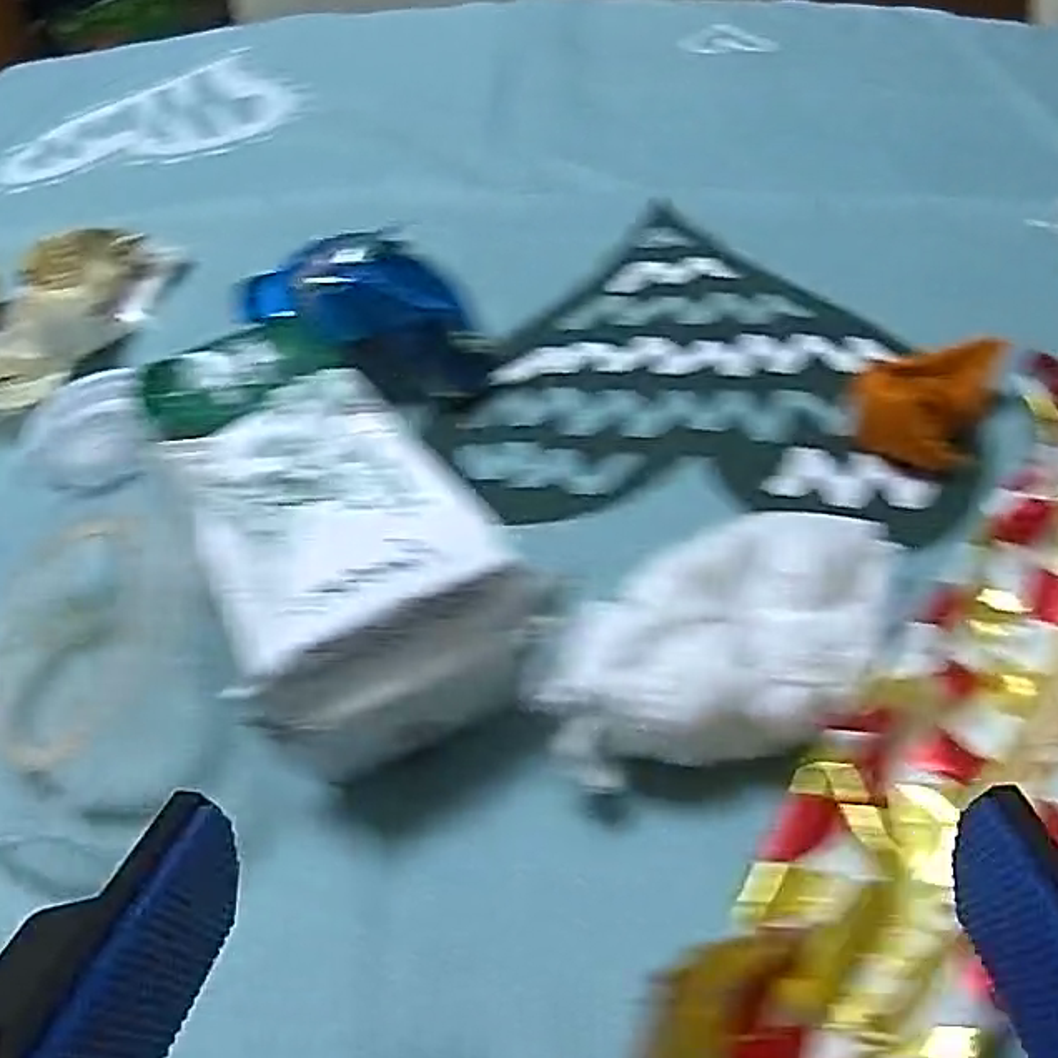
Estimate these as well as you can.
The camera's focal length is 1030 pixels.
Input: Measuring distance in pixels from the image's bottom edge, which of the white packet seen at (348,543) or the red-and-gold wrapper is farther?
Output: the white packet
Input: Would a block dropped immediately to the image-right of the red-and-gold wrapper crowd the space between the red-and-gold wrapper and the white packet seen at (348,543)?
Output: no
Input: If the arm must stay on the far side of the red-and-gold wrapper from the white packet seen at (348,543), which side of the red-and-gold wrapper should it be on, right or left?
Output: right
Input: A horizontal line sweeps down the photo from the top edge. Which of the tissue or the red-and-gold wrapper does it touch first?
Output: the tissue
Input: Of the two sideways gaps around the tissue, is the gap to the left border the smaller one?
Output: no
